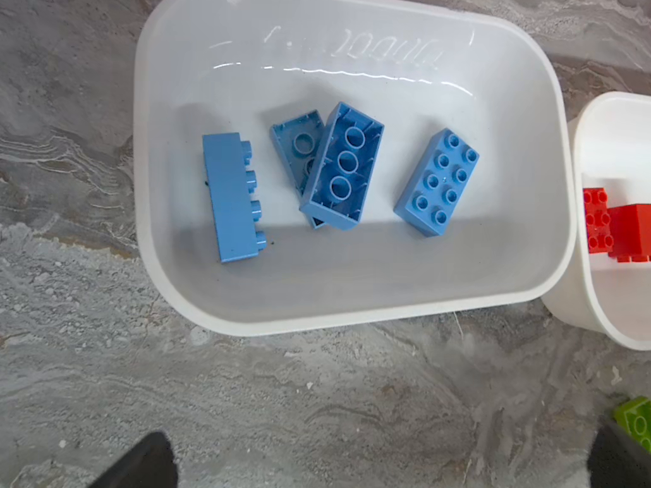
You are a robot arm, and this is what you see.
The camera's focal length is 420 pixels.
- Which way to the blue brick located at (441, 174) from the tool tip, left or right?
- right
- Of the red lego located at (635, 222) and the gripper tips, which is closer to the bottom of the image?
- the gripper tips
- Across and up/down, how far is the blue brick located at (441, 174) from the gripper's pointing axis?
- right by 4.0 cm, then down by 2.2 cm
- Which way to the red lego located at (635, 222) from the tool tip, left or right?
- right
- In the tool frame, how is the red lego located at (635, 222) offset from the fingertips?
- right by 19.6 cm, then down by 7.0 cm, then forward by 22.5 cm
